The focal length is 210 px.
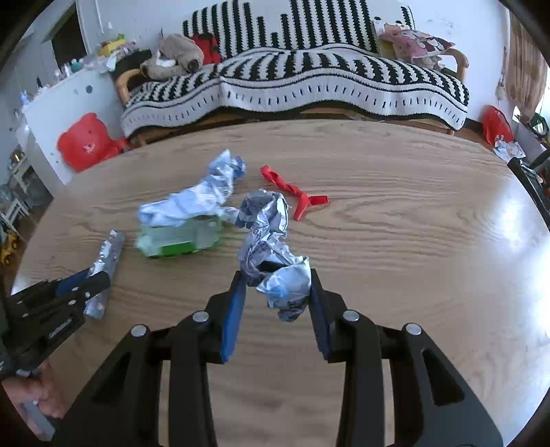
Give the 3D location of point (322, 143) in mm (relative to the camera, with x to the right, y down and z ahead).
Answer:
(63, -110, 264)

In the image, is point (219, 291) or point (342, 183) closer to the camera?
point (219, 291)

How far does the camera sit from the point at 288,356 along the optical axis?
121 mm

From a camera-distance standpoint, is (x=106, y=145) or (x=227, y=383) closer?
(x=227, y=383)

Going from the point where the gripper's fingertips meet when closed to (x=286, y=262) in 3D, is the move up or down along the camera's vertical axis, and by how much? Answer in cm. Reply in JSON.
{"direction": "up", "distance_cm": 1.8}

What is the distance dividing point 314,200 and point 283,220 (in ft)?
0.25

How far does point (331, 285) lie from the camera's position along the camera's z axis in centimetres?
14.9

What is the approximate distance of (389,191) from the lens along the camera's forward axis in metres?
0.20

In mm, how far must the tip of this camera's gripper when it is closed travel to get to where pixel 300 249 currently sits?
49

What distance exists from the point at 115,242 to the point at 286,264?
0.656ft

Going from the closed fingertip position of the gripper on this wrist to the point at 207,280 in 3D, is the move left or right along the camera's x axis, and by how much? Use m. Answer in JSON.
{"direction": "left", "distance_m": 0.058}

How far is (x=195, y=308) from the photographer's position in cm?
14.9

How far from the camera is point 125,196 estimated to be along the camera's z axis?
26.0 cm

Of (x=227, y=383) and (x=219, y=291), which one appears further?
(x=219, y=291)

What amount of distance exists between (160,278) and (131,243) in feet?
0.24

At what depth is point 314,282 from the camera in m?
0.10

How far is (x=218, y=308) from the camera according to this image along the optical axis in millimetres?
85

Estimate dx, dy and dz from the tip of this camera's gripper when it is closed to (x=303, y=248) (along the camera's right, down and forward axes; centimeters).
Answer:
(2.1, -1.7, 4.2)

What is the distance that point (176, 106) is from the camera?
2.313ft

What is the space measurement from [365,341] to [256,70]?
833mm

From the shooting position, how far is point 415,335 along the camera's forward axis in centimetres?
5.9

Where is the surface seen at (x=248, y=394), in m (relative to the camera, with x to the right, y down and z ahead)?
(-0.018, 0.112, 0.106)

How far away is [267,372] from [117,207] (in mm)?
294

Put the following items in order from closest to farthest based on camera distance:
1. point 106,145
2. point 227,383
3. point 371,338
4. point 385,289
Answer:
point 371,338 → point 227,383 → point 385,289 → point 106,145

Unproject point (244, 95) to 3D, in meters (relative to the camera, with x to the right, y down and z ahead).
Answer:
(-0.116, -0.476, 0.664)

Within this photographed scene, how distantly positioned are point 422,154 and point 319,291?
0.877ft

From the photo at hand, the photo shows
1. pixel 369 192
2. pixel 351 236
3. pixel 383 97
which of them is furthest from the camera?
pixel 383 97
